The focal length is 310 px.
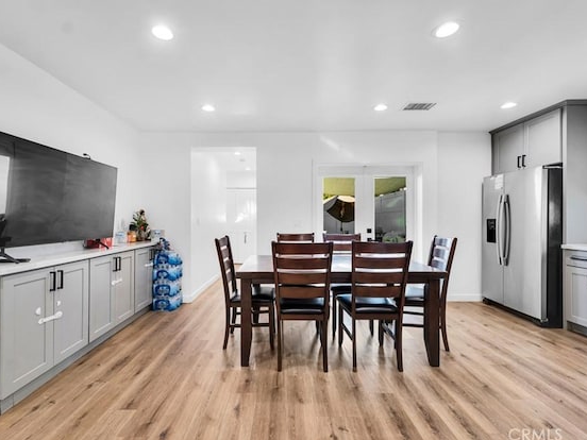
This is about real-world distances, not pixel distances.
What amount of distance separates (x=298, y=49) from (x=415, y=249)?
349 cm

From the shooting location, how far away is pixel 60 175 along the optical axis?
256cm

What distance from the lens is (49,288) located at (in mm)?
2252

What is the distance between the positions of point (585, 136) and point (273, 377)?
169 inches

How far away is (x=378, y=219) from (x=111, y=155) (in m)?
3.88

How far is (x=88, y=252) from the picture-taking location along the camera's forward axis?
115 inches

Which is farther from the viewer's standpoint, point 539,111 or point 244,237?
point 244,237

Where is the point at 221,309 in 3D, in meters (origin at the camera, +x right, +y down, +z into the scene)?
(-1.00, 1.24, 4.29)

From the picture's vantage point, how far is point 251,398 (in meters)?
2.17

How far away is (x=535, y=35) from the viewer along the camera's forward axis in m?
2.34

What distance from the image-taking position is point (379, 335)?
310 centimetres

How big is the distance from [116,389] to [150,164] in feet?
10.7

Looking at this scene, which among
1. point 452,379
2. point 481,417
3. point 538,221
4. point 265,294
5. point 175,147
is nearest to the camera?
point 481,417

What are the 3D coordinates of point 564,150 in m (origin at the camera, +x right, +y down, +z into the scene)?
(3.08, -0.80, 3.75)

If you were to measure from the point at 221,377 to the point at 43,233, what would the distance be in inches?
72.5

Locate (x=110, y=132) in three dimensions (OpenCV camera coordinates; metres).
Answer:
(-2.30, -1.10, 3.80)

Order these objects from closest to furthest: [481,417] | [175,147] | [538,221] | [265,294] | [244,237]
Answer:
[481,417] < [265,294] < [538,221] < [175,147] < [244,237]

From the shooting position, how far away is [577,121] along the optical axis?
3.73 metres

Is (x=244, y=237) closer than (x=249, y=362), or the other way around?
(x=249, y=362)

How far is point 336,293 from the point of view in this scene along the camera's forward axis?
3.07 meters

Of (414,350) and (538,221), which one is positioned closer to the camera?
(414,350)

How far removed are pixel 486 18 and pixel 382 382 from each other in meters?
2.65

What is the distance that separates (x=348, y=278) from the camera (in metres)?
2.60
